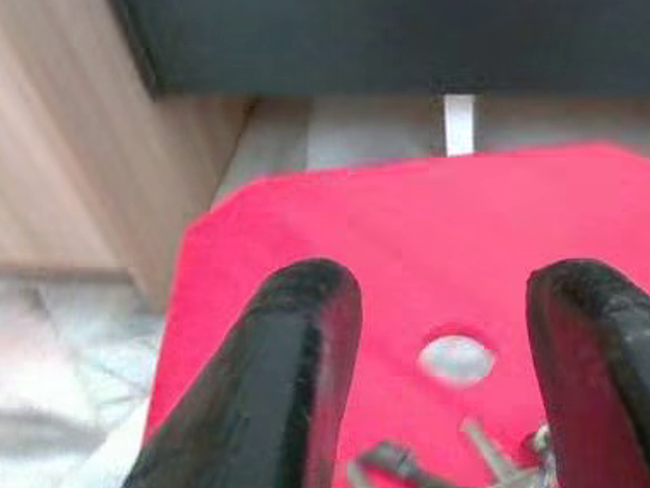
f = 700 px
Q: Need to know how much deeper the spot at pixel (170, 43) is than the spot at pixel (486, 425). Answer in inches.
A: 22 inches.
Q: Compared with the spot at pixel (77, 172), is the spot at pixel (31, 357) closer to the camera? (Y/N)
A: N.
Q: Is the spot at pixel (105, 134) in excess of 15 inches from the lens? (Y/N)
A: Y.
